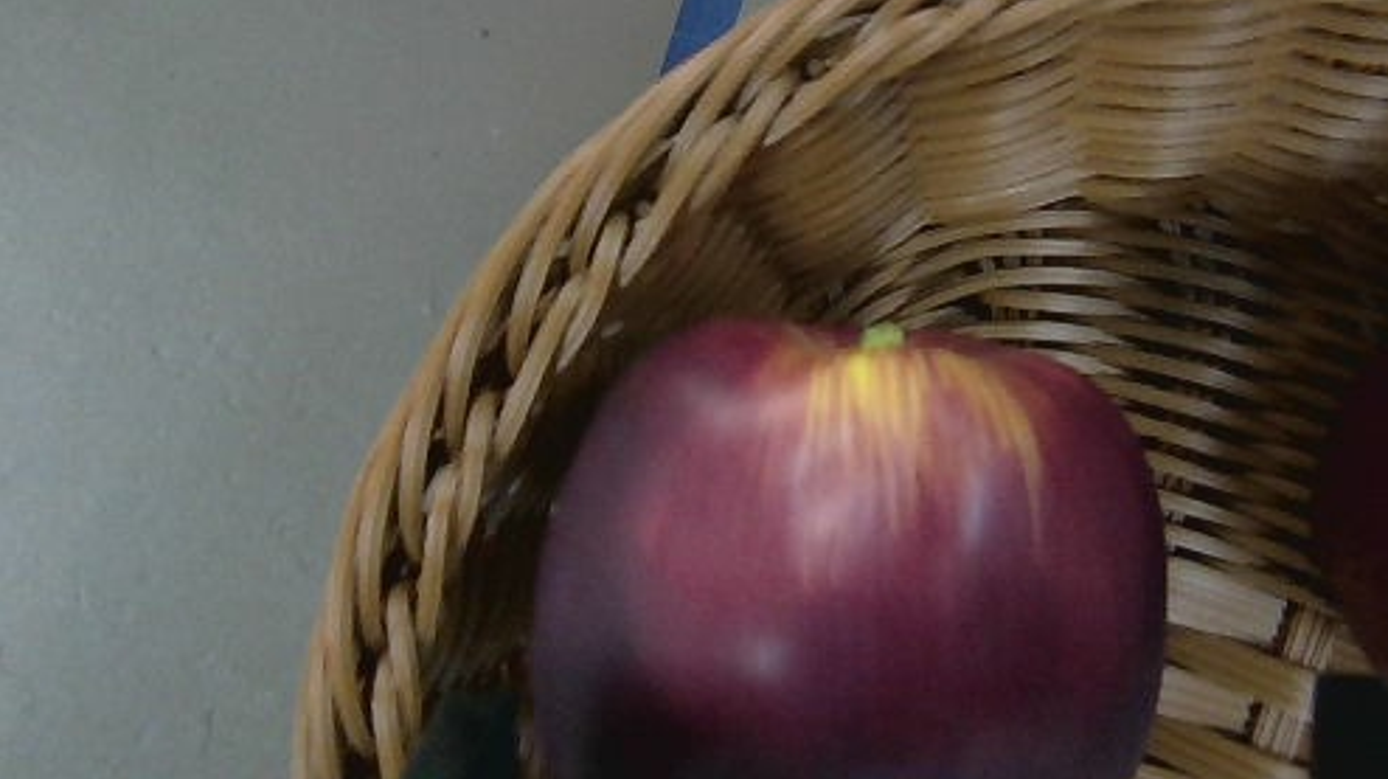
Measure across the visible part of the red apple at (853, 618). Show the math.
Actual span ~ 7.5 cm
Opposite edges: (535, 618), (1161, 618)
Span in pixels = 1161 - 535 = 626 px
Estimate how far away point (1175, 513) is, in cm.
22.7
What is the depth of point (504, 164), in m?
0.227
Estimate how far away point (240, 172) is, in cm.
22.4
